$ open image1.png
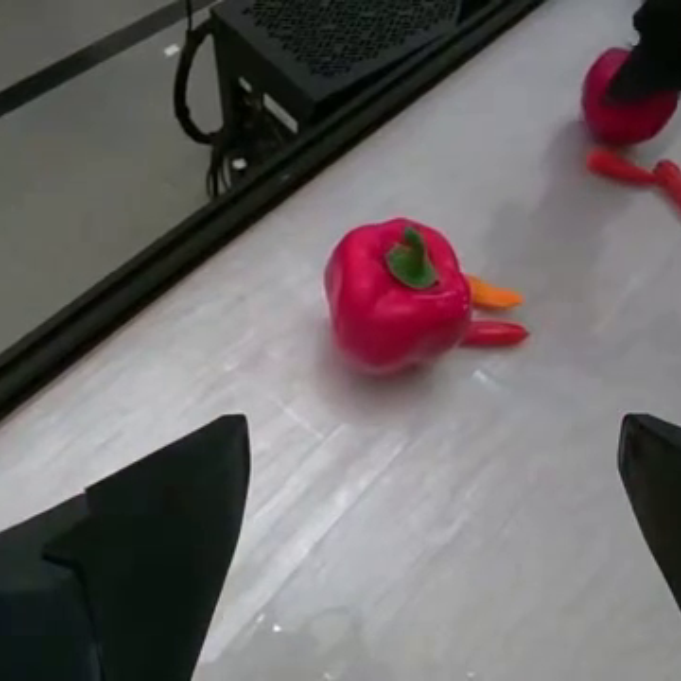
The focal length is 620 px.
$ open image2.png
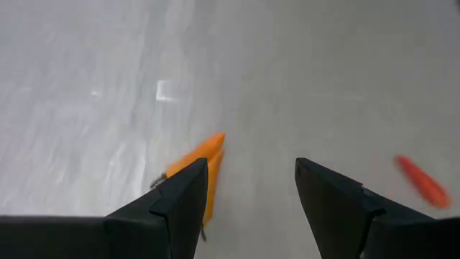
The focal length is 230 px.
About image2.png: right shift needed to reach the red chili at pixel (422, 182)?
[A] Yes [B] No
A
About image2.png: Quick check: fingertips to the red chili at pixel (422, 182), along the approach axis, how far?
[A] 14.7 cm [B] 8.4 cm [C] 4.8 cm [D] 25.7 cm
B
